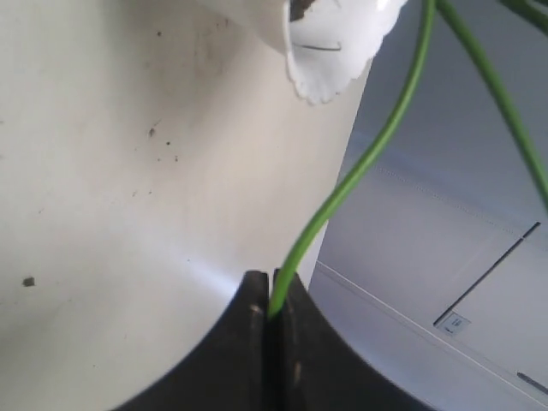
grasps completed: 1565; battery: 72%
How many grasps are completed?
1565 grasps are completed.
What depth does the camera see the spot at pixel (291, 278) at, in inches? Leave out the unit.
4.3
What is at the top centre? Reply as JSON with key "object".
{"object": "white object with a scalloped edge"}
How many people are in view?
There are no people in view.
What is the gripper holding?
The gripper is holding a long, thin green strand that looks like a stem or cord.
